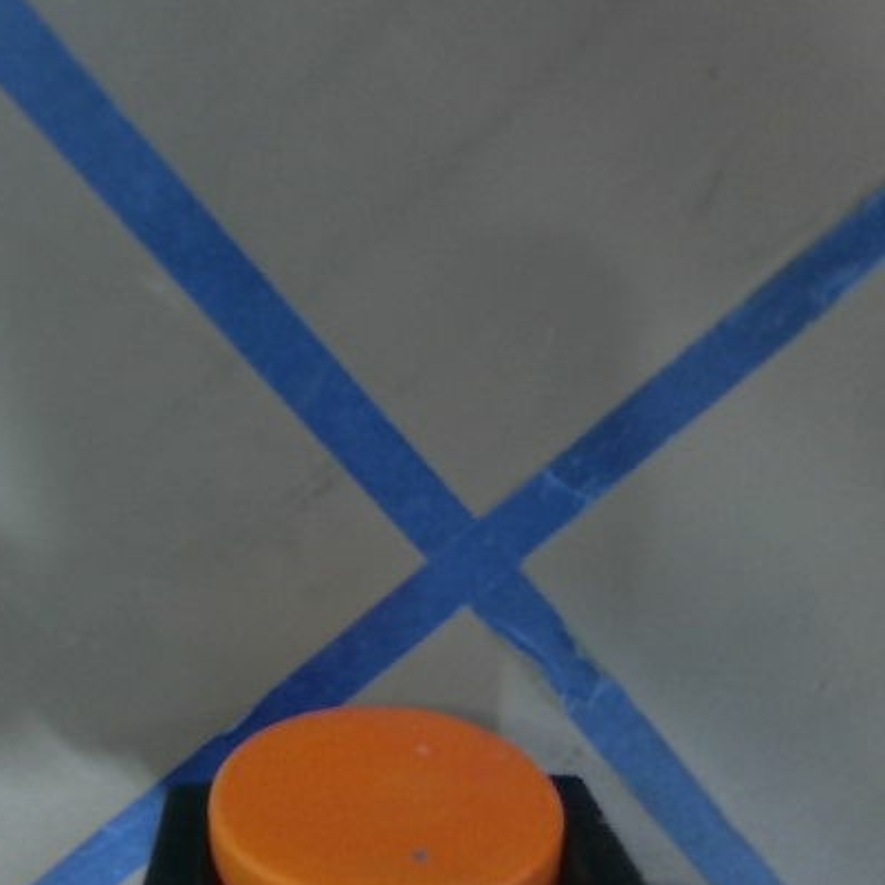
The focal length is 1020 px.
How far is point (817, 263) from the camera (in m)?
0.162
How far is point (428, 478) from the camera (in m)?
0.166
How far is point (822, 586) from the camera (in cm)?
17.7
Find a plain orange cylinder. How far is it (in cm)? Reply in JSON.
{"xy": [386, 837], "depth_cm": 13.4}
